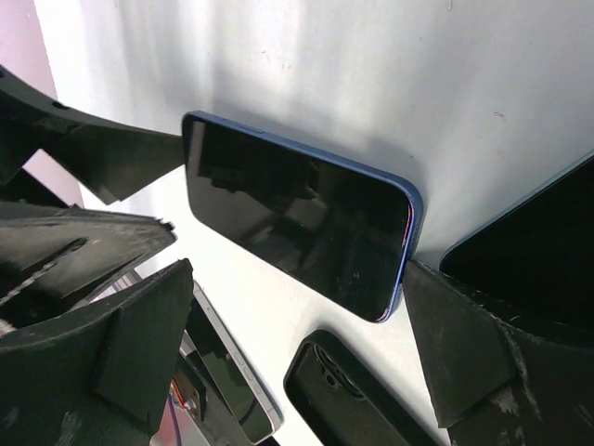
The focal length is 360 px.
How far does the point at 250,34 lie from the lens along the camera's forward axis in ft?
0.582

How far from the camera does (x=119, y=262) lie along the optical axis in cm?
16.7

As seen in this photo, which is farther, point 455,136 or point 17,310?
point 17,310

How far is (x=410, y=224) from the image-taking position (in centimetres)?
14.0

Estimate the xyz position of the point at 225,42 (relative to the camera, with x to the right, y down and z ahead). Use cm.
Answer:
(-4.1, -9.8, 19.3)

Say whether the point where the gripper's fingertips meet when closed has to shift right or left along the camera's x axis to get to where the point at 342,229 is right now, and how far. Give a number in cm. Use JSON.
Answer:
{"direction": "right", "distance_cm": 2.0}

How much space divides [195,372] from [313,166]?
33.4 centimetres

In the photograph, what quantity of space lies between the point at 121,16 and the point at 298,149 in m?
0.213

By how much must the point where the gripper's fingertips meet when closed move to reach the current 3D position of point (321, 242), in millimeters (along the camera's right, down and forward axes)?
(11, -8, 27)

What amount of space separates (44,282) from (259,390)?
0.186m

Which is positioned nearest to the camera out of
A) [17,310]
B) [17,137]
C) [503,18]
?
[503,18]

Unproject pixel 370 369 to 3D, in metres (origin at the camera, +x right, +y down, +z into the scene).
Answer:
(0.036, 0.075, 0.189)

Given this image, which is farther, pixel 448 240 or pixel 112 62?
pixel 112 62

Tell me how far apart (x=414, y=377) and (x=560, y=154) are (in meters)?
0.115

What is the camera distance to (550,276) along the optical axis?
10.6 centimetres

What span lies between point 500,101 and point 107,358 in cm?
12.7

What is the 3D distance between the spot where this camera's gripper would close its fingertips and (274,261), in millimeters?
58

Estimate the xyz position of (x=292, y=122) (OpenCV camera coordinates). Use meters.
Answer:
(-0.004, -0.050, 0.175)

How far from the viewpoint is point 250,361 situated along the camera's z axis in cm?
29.8

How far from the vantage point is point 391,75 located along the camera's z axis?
13.0cm

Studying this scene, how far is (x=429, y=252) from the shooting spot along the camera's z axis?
14.1 cm

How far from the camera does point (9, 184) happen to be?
0.203 m

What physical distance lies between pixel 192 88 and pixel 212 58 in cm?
3.2

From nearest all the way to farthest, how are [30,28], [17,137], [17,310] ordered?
[17,310] < [17,137] < [30,28]

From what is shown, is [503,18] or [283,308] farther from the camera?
[283,308]

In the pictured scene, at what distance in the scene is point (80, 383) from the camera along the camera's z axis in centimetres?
7.4

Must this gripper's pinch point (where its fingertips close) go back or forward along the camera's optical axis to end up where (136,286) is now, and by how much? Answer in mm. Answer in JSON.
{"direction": "back", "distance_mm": 36}
